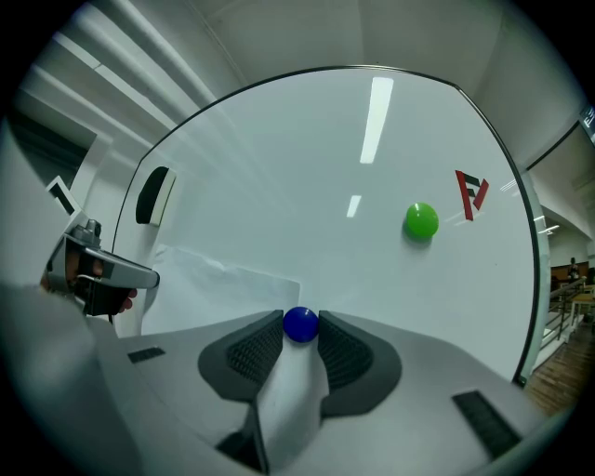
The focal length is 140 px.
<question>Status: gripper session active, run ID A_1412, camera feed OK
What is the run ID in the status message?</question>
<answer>A_1412</answer>
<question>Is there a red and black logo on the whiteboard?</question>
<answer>Yes, there is a red and black logo on the right side of the board.</answer>
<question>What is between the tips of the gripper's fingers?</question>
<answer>A round, dark blue object is between the fingertips.</answer>
<question>how far the blue ball magnet seen at <300, 323> from the paper seen at <219, 280></question>
<answer>~10cm</answer>
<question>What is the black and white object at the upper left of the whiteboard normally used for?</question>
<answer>It looks like a board eraser, which is used for wiping marker off a whiteboard.</answer>
